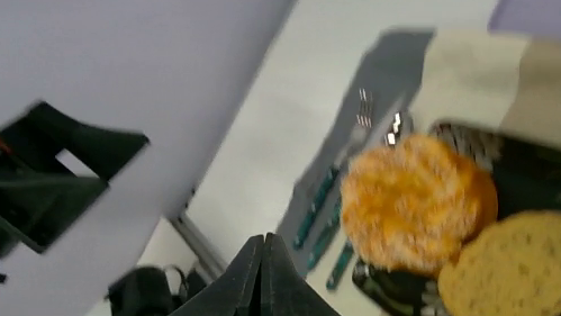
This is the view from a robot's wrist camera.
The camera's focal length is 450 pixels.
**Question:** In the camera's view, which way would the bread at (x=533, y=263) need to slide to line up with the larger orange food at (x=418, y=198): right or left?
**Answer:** Left

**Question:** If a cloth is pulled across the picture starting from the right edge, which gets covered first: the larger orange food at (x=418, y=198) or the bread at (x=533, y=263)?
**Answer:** The bread

